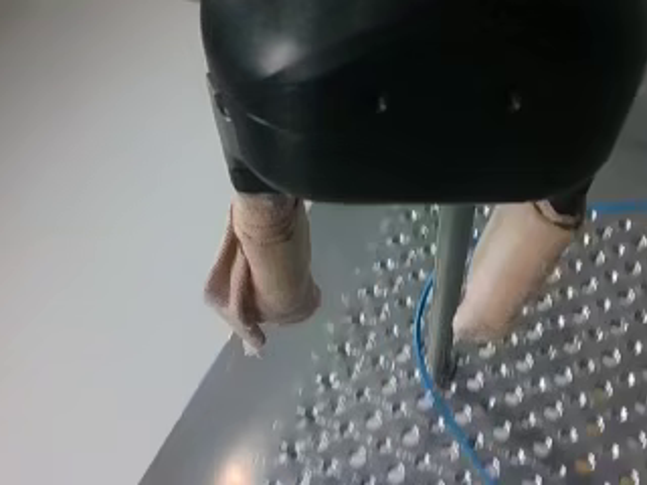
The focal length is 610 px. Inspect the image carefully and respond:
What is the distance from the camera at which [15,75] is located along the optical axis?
0.500m

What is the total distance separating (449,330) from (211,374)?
0.134 metres

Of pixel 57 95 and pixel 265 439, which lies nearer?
pixel 265 439

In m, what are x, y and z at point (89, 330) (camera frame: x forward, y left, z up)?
(0.356, 0.132, -0.050)

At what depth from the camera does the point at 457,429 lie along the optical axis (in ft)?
0.978

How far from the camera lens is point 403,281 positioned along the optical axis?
352 millimetres

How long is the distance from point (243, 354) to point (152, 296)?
7.0cm

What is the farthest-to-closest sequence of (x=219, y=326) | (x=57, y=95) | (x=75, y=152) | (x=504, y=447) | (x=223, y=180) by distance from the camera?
(x=57, y=95) → (x=75, y=152) → (x=223, y=180) → (x=219, y=326) → (x=504, y=447)

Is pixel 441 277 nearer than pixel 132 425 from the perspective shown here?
Yes

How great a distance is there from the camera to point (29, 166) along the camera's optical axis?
0.439 m

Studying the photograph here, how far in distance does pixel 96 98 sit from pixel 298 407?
11.64 inches

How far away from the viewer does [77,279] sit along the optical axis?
1.240 ft

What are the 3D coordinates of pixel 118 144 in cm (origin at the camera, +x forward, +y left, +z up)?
(44.3, 14.3, 6.9)

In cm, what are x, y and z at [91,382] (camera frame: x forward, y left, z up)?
(33.6, 12.4, -7.6)

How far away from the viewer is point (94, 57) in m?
0.505

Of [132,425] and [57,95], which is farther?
[57,95]

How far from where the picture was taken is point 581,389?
0.304 metres

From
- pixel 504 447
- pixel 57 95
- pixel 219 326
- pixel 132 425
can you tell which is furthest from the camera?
pixel 57 95

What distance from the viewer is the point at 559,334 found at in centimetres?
32.2

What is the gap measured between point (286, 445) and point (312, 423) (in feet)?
0.055

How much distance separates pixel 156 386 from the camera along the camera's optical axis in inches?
13.02

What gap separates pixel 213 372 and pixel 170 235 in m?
0.101

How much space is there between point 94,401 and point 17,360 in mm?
55
